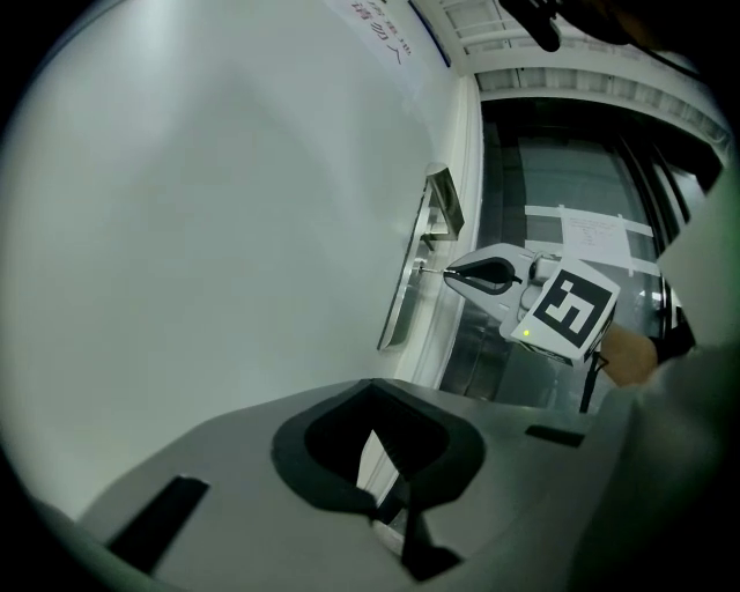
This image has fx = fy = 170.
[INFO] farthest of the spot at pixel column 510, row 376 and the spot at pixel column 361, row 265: spot at pixel column 510, row 376
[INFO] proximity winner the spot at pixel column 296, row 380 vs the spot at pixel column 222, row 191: spot at pixel column 222, row 191
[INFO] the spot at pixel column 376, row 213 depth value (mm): 189
